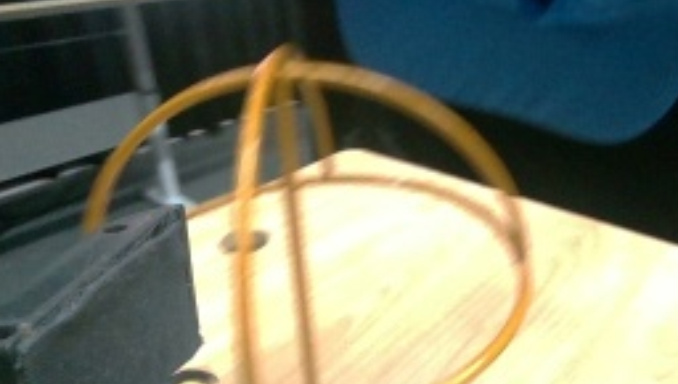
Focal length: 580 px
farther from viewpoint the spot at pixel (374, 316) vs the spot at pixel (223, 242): spot at pixel (223, 242)
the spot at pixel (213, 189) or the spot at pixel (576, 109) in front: spot at pixel (576, 109)
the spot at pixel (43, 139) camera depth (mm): 1765
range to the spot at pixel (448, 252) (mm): 550
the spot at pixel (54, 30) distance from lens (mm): 1919
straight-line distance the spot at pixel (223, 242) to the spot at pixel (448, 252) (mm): 227
